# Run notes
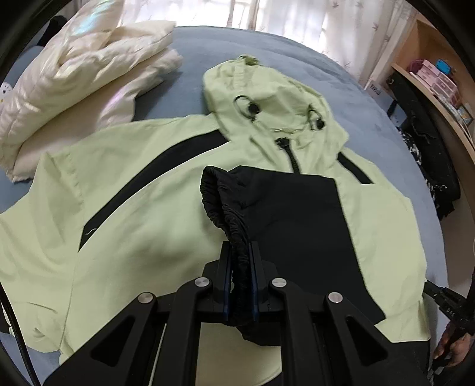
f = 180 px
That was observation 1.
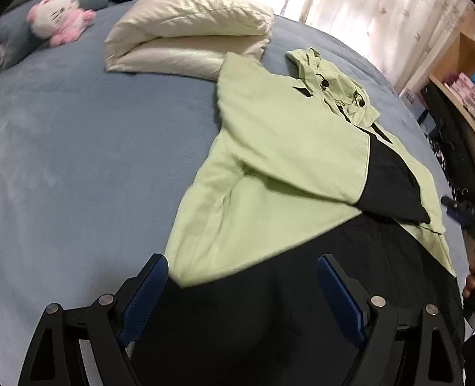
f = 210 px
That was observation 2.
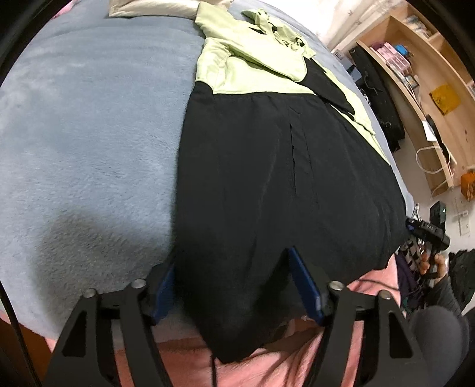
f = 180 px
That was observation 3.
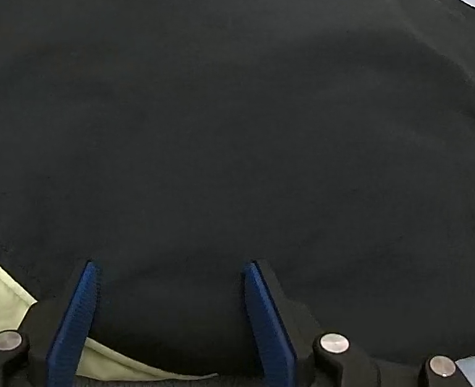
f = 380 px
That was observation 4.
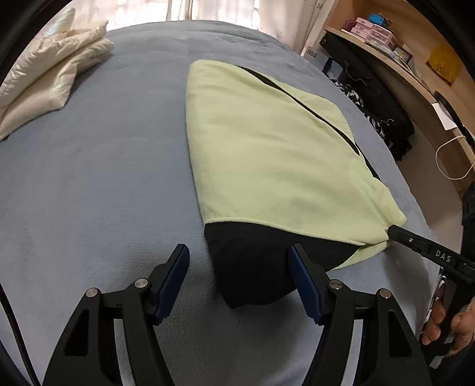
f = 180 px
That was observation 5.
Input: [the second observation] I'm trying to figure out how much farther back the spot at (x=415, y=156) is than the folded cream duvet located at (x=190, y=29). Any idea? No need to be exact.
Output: 20 centimeters
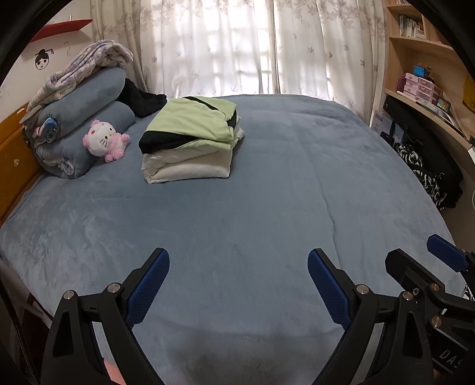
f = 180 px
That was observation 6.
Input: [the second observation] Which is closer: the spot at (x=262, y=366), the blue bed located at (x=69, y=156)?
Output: The spot at (x=262, y=366)
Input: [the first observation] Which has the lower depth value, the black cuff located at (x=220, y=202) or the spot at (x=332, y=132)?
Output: The black cuff located at (x=220, y=202)
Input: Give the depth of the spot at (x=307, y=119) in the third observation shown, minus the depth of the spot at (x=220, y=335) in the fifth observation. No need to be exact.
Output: 12 centimeters
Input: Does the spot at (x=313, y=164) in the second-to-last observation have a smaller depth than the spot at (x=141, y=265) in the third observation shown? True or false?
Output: False
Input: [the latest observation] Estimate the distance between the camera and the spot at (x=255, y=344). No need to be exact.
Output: 21 centimeters
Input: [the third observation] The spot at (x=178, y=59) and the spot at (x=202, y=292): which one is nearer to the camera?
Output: The spot at (x=202, y=292)
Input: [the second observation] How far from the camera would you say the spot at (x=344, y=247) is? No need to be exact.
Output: 21 centimeters
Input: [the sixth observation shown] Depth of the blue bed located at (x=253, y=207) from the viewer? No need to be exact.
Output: 43 centimeters
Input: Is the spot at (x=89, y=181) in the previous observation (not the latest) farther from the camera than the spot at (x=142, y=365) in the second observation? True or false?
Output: True
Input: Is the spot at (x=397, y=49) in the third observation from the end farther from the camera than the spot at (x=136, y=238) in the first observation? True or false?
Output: True
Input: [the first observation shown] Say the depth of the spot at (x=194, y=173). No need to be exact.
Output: 18 centimeters
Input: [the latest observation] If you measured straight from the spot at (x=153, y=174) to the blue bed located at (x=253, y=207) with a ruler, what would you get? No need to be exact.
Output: 32 centimeters
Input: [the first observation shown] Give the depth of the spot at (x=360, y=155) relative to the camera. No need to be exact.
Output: 28 centimeters
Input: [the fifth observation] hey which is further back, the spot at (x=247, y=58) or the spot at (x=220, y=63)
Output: The spot at (x=247, y=58)
